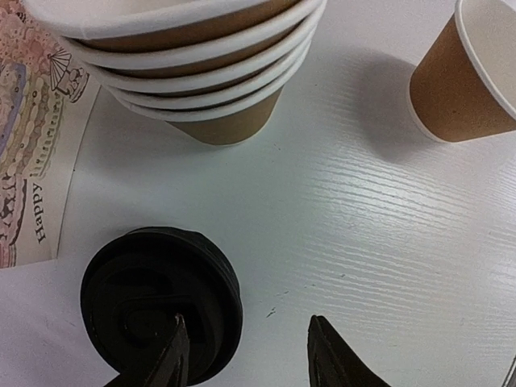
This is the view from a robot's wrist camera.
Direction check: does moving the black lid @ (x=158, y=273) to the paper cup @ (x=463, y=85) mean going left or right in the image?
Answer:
right
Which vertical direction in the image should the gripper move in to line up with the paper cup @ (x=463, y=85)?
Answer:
up
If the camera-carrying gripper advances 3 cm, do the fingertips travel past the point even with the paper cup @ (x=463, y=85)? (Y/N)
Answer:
N
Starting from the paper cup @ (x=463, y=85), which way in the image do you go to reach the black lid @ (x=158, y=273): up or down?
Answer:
down
